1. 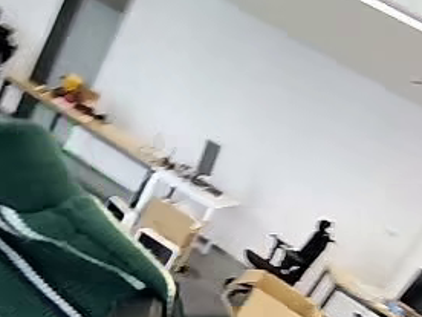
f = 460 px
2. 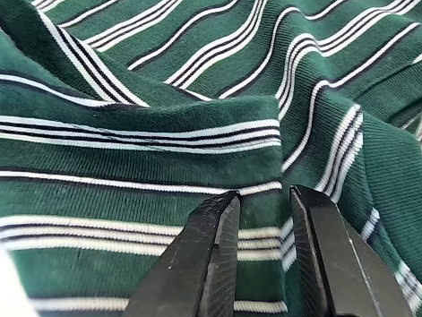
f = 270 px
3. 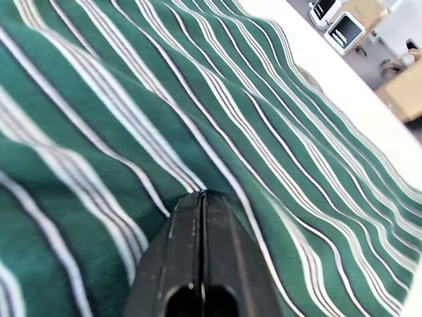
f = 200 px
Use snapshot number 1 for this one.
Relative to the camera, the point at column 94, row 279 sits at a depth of 3.4 inches.
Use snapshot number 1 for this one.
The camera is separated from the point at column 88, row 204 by 3.3 inches.
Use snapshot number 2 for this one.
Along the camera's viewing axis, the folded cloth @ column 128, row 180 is 4.3 inches out.
